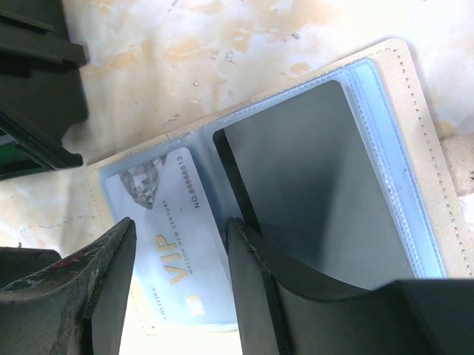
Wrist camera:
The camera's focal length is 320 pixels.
Can you see if the beige stitched wallet is left of the fingertips?
Answer:
No.
How far the fingers are from the dark grey card? (in cm) Leave out the unit.
Answer:
5.8
How much approach distance remains between the fingertips and the beige stitched wallet? (in cm) Leave out the unit.
Answer:
3.0
